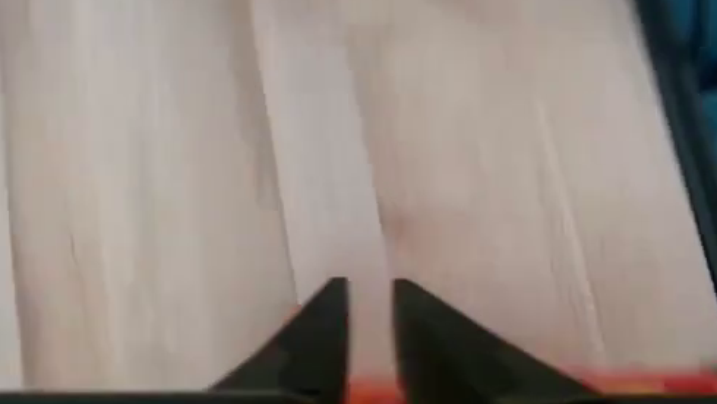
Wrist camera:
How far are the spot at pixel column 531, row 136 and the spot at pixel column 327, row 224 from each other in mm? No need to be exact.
111 mm or so.
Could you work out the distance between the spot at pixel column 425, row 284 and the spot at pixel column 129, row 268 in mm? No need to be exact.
~144 mm
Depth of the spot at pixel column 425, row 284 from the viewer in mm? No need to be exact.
The spot at pixel column 425, row 284 sits about 228 mm away.
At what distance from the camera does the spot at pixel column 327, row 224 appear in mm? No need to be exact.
Maybe 232 mm.
